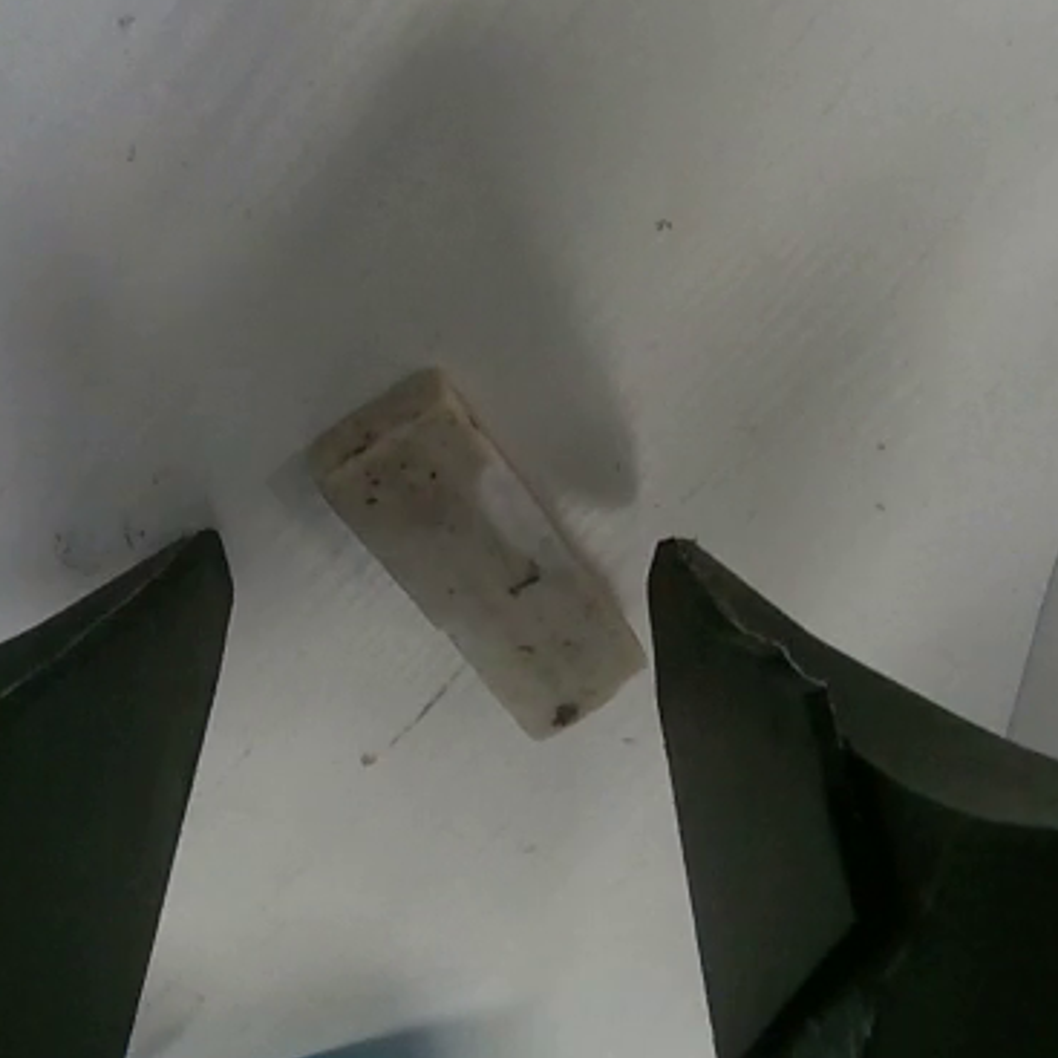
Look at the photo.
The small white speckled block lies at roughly 5.4 in from the camera.
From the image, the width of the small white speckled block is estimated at 0.8 in.
